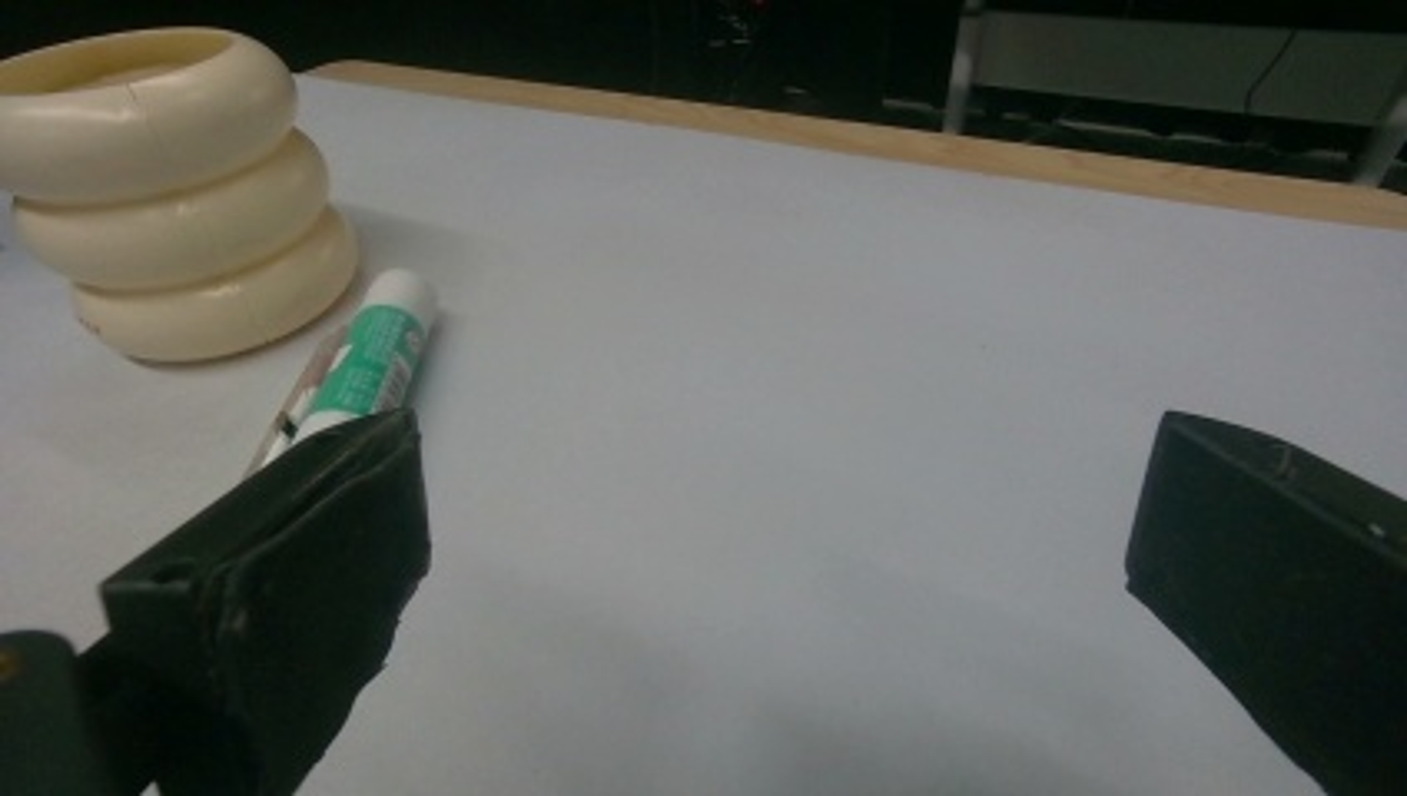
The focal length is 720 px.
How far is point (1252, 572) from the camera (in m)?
0.070
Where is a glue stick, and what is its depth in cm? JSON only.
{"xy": [363, 389], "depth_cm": 22.4}
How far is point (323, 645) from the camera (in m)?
0.064
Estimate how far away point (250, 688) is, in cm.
5.6
